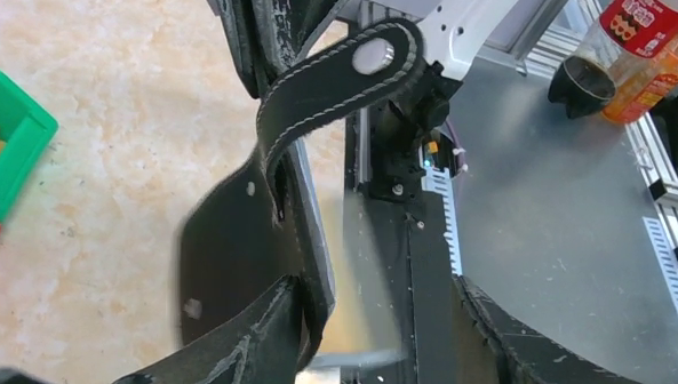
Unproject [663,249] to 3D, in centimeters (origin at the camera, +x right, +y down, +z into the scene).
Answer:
(49.4, 8.7, 70.9)

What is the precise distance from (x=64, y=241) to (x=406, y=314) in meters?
0.339

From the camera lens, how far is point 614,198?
746 mm

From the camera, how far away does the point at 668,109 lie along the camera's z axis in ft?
7.691

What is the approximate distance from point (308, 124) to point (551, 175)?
27.19 inches

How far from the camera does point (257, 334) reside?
0.098 meters

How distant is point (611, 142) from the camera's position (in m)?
0.835

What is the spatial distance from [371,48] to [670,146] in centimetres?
272.7

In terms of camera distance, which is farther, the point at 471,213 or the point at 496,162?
the point at 496,162

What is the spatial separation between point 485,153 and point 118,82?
0.488m

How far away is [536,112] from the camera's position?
816 mm

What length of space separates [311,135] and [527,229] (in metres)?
0.314

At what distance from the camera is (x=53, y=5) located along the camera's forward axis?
0.639 metres

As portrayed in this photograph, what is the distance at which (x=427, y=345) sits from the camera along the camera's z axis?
1.651ft

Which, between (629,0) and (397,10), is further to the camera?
(397,10)

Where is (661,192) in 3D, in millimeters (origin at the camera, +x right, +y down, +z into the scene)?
(526, 0, 766)

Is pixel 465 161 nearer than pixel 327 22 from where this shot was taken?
No

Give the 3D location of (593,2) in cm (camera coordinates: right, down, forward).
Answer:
(60.3, -44.7, 114.8)

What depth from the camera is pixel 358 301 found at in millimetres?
514

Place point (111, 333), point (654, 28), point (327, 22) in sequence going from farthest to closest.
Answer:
point (654, 28) → point (111, 333) → point (327, 22)

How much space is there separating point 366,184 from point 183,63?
0.277 m

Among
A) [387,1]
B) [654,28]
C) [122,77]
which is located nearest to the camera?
[122,77]

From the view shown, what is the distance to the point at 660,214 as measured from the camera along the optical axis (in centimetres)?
75.7
